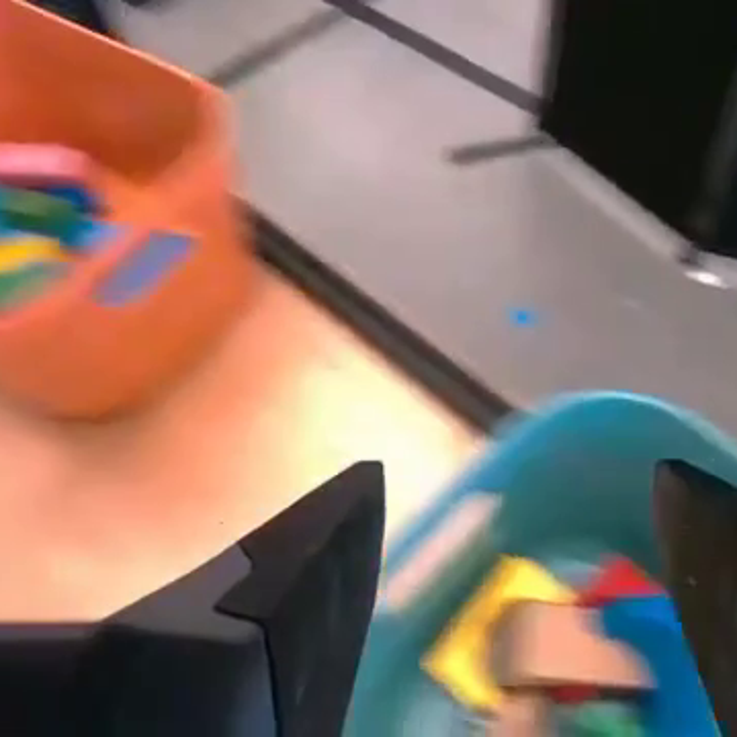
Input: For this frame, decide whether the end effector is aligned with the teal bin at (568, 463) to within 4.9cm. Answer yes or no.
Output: No
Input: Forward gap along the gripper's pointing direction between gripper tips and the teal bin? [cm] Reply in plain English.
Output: The teal bin: 13.7cm.
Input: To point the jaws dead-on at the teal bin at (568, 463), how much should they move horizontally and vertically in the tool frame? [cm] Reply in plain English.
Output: The gripper should go 3.2cm to the right and 7.0cm down.
